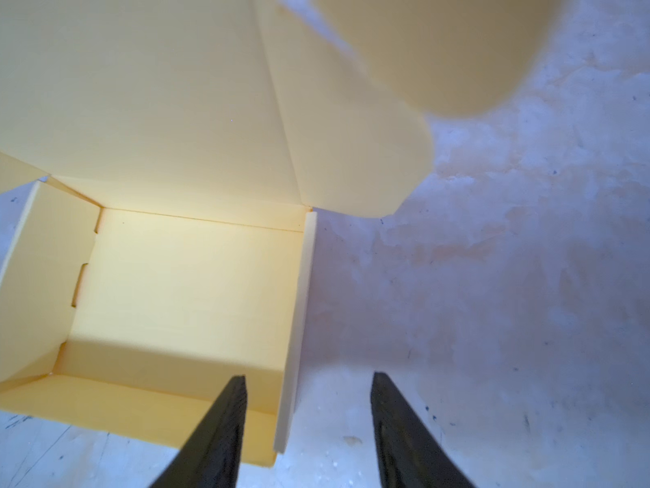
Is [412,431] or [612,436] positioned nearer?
[412,431]

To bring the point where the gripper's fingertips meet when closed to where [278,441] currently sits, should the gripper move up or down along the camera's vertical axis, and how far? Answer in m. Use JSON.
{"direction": "down", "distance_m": 0.027}

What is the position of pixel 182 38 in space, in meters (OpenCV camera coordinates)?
(-0.024, -0.032, 0.043)

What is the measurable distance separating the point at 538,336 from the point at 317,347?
0.13 metres

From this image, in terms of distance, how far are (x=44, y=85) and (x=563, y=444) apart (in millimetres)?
256

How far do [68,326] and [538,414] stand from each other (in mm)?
278

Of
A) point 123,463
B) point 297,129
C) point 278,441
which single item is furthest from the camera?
point 123,463

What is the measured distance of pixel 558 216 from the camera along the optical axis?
18.7 cm

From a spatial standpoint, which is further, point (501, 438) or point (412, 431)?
point (501, 438)

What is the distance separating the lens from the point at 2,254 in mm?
167

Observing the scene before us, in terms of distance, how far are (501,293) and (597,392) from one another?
0.07 meters

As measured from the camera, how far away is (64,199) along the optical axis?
0.15m

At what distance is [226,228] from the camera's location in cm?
17.6

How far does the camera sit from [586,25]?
222 mm

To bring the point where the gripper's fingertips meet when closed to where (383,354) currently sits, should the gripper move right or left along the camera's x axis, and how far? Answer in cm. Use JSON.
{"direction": "right", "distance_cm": 4.1}

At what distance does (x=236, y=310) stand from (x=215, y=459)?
0.10m

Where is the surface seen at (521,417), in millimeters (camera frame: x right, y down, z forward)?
(107, 89, 161)

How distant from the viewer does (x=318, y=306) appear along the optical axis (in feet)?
0.55

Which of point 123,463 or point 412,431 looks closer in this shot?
point 412,431

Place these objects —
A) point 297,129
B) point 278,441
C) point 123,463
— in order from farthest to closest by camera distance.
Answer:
point 123,463
point 278,441
point 297,129

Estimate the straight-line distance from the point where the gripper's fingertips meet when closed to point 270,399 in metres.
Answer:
0.07

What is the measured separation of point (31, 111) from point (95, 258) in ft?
0.42

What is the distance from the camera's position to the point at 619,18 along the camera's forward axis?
22.4 centimetres

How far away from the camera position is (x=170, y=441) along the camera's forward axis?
119mm

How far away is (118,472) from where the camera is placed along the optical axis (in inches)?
5.71

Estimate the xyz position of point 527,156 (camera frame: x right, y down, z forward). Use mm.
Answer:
(136, -56, 196)

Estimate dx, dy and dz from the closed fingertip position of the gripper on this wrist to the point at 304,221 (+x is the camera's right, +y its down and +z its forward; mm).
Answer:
(-4, -60, 50)
